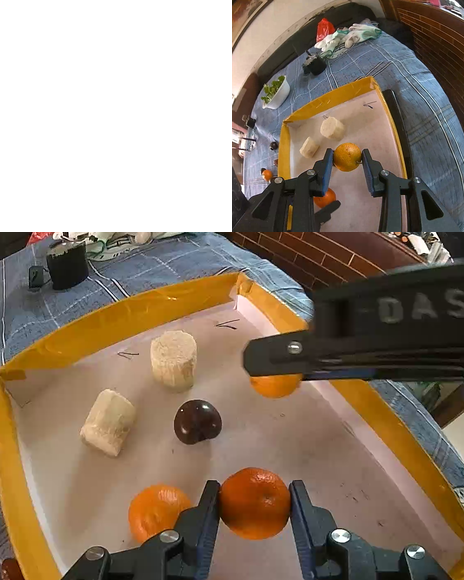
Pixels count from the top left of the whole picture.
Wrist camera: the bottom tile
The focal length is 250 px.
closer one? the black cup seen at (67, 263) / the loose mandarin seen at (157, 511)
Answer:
the loose mandarin
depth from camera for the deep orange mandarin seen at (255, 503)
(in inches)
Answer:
4.0 inches
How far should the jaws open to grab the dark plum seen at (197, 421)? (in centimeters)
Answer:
2.9 centimeters
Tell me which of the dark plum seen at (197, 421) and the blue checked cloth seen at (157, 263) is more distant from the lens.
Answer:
the blue checked cloth
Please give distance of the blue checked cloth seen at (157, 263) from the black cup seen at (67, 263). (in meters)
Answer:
0.125 meters
